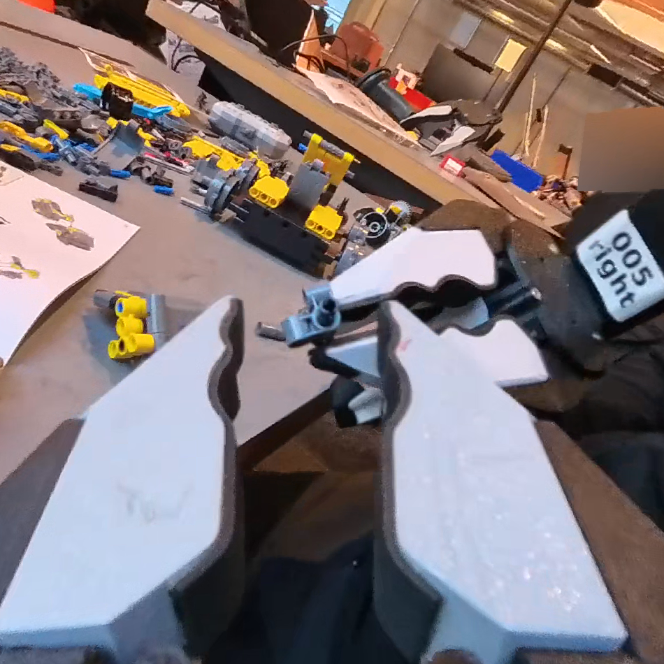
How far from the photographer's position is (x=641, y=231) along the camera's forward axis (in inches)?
9.22

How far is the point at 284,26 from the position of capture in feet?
4.066

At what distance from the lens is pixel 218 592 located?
0.071 m

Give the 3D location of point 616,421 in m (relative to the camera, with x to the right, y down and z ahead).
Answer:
(0.156, 0.050, 0.313)

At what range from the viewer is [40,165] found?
35.9cm

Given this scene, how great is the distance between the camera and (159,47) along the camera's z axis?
321.8 centimetres

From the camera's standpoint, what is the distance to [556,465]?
0.085 m

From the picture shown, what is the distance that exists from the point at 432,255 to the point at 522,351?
0.049 m

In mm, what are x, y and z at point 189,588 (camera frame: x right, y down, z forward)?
(-17, 31, 66)

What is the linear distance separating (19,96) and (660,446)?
0.489 m

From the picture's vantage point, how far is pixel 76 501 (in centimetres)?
7.7

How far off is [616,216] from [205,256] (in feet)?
0.795

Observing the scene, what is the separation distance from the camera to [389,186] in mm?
888

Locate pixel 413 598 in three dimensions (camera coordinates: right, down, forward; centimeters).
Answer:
(1.0, 3.4, 7.0)

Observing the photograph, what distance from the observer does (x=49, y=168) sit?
36.2cm
